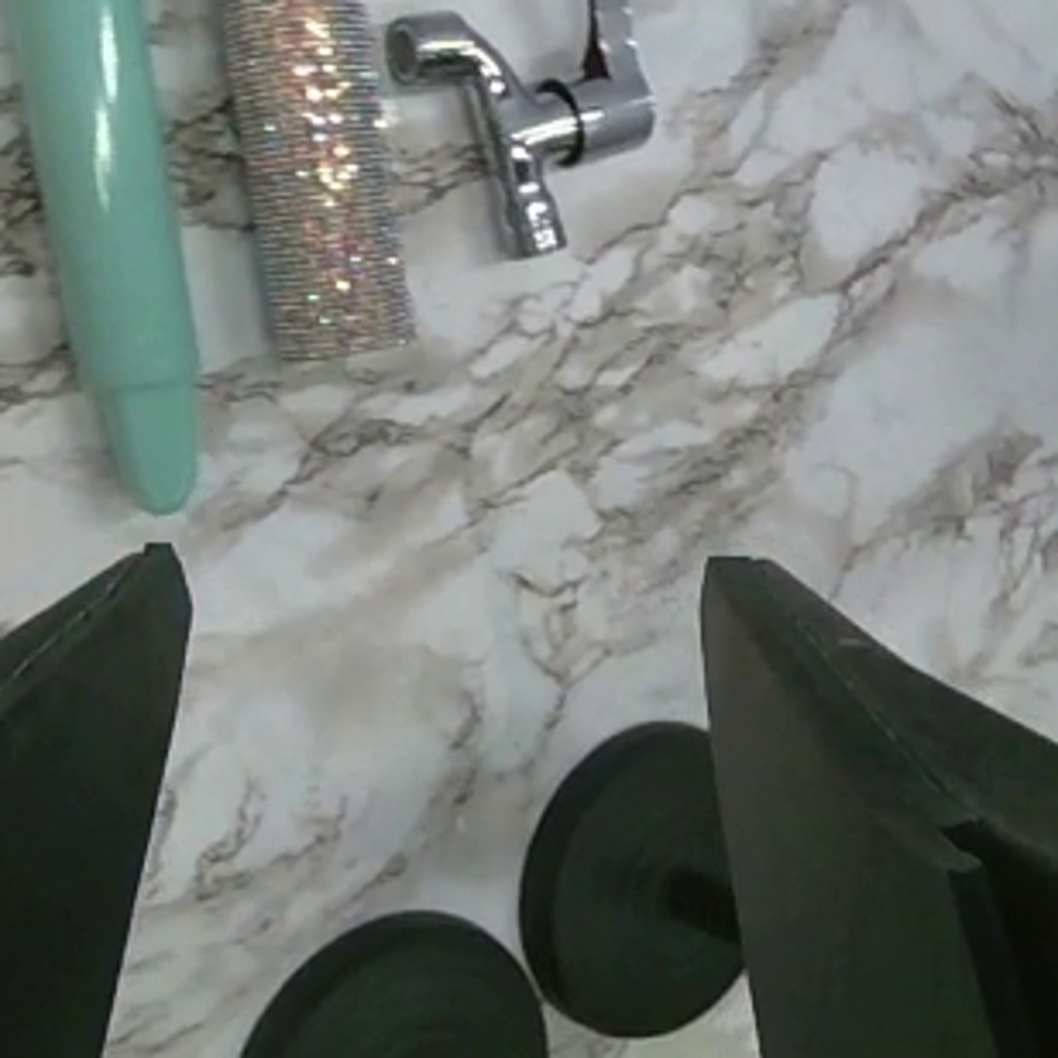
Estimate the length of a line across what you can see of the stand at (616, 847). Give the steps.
Actual size ≈ 10.3 cm
Edge pixels: (601, 746), (646, 1035)
Size in the image = sqrt((646 - 601)^2 + (1035 - 746)^2) = 292 px
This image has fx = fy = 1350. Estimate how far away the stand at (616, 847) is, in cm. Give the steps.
Distance = focal length * actual size / size in the image = 1350 * 10.3 / 292 = 47.6 cm
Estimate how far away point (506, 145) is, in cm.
41.5
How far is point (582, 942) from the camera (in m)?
0.448
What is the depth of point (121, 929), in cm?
12.5
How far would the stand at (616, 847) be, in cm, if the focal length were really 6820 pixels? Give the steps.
Distance = focal length * actual size / size in the image = 6820 * 10.3 / 292 = 240.6 cm
